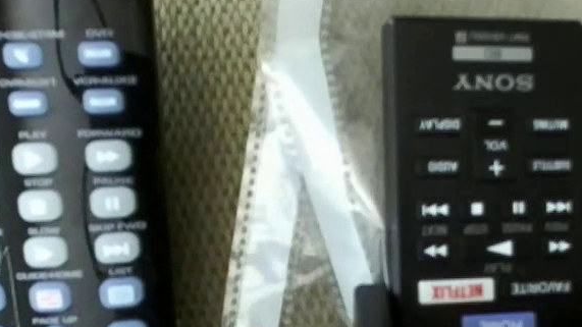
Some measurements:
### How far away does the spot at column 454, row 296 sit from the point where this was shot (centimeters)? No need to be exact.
About 15 cm.

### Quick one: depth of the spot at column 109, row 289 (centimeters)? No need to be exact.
I'd estimate 16 cm.

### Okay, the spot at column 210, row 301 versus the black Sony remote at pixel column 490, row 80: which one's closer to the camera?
The black Sony remote at pixel column 490, row 80 is nearer.

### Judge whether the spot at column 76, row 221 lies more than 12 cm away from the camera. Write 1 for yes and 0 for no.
1

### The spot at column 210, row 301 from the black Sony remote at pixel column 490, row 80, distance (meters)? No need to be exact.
Somewhere around 0.09 m.

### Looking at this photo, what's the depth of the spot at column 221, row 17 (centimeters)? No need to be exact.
It's 20 cm away.

